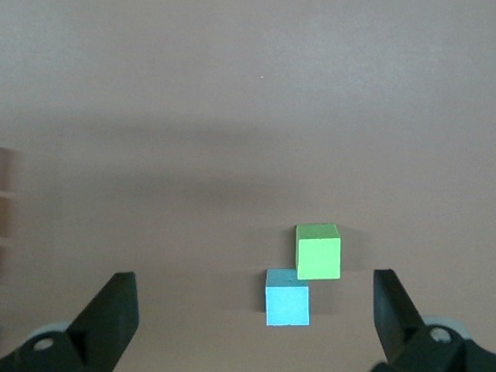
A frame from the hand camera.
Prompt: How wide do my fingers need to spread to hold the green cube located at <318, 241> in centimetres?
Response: About 6.1 cm, judging by the image.

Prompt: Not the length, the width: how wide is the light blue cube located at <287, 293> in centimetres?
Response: Somewhere near 6.0 cm.

